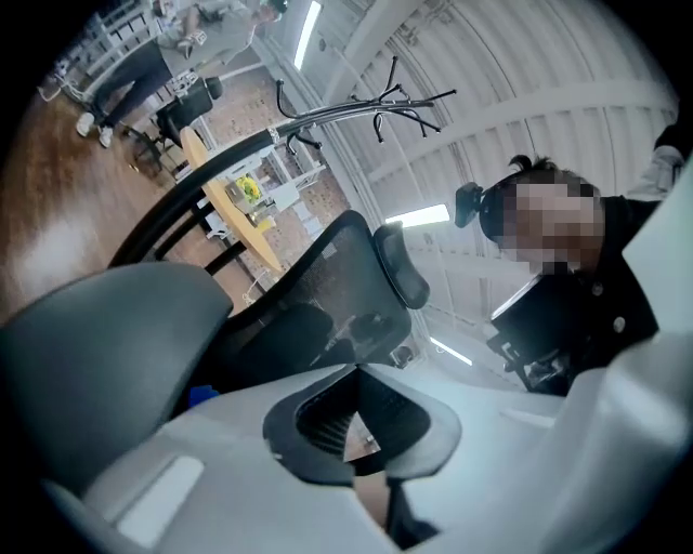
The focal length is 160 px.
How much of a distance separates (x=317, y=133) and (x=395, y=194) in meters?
1.70

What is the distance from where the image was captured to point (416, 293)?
56.8cm

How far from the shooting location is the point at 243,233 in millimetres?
485

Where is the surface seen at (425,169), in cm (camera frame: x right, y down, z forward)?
(94.6, -137.9, 170.6)

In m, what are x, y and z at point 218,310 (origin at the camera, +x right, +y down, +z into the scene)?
(-0.140, 0.033, 0.147)

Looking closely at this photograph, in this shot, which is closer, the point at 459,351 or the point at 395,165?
the point at 395,165

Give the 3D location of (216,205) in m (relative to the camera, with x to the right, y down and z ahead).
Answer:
(-0.422, -0.237, 0.408)

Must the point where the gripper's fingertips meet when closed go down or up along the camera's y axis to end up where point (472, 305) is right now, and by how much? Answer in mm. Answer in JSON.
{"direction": "down", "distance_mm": 362}

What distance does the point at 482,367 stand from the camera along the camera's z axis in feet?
8.08

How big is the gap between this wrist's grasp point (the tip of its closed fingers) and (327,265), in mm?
310

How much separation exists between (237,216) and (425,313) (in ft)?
11.83

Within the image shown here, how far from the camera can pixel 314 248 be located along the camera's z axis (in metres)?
0.38

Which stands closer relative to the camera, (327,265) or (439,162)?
(327,265)

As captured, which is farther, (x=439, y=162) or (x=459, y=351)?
(x=459, y=351)

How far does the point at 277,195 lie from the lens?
0.89 meters

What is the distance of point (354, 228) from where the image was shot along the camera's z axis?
1.431 ft

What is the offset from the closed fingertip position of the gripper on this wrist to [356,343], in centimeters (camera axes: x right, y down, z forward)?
(1.5, 14.0, 36.3)

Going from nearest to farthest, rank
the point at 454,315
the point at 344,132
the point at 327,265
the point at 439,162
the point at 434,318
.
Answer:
1. the point at 327,265
2. the point at 439,162
3. the point at 344,132
4. the point at 454,315
5. the point at 434,318

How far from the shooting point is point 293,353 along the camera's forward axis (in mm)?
363

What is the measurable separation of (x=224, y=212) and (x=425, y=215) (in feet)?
5.76

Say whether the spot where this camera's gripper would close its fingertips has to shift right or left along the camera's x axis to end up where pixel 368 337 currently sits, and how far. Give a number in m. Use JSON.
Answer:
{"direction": "right", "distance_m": 0.054}

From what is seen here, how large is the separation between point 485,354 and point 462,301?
3.753 ft

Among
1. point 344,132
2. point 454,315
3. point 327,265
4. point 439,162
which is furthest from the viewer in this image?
point 454,315

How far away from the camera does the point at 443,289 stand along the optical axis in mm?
2550

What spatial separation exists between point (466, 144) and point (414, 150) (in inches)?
22.64

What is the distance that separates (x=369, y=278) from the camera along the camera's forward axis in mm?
481

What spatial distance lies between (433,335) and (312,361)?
3.84 metres
